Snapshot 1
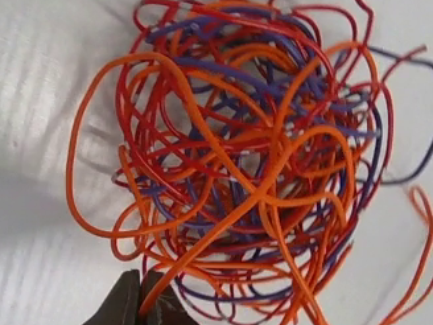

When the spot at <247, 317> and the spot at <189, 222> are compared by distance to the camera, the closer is the spot at <189, 222>.
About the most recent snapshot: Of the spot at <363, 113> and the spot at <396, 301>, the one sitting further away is the spot at <396, 301>.
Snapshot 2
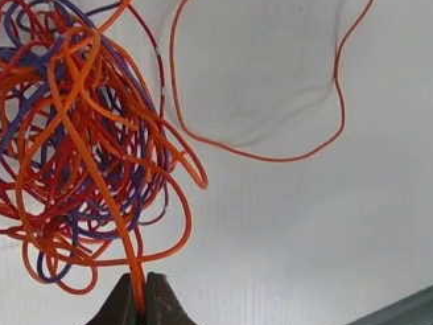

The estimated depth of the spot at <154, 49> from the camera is 25 centimeters.
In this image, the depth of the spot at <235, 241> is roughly 30 centimeters.
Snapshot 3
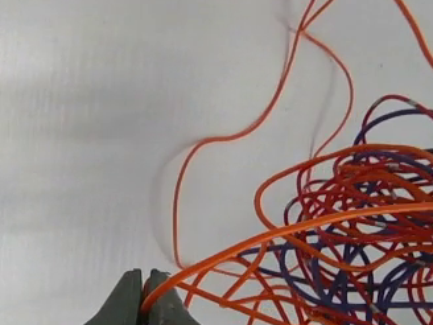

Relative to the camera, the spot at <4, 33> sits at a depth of 17 centimeters.
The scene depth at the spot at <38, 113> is 19 centimeters.
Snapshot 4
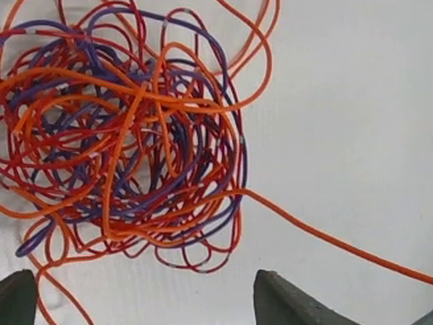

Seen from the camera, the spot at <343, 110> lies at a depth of 33 centimeters.
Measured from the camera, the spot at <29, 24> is 19 centimeters away.
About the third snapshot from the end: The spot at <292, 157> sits 31 centimeters from the camera.
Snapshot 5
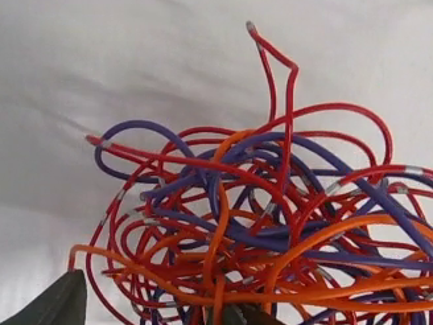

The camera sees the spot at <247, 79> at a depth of 17 centimeters.
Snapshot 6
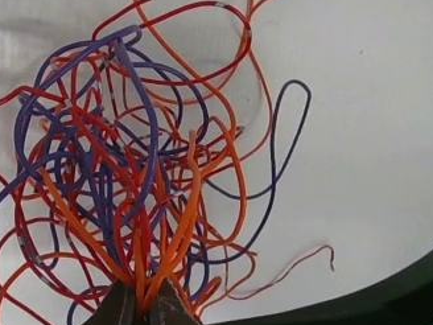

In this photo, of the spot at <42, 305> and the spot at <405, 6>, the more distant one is the spot at <405, 6>.
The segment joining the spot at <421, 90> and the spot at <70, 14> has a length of 29 centimeters.
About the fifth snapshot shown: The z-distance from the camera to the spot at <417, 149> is 20 centimeters.
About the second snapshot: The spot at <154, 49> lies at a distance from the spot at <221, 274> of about 14 centimeters.
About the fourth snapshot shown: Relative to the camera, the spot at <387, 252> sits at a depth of 38 centimeters.
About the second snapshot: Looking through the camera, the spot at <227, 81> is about 27 centimeters away.
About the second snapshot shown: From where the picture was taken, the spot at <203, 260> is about 29 centimeters away.
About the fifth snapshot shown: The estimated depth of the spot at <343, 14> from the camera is 17 centimeters.
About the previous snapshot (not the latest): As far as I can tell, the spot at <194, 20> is 16 centimeters from the camera.
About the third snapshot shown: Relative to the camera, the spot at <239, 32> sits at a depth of 25 centimeters.
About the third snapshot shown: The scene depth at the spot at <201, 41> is 23 centimeters.
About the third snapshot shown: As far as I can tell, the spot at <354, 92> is 32 centimeters from the camera.
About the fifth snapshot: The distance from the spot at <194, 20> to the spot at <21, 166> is 7 centimeters.
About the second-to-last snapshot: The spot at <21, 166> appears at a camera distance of 14 centimeters.
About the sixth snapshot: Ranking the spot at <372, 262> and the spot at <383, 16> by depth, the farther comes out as the spot at <372, 262>.
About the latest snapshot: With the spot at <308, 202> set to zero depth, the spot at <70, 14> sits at -14 centimeters.
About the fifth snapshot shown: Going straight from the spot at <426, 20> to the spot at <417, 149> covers 4 centimeters.
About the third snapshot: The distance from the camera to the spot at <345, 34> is 30 centimeters.
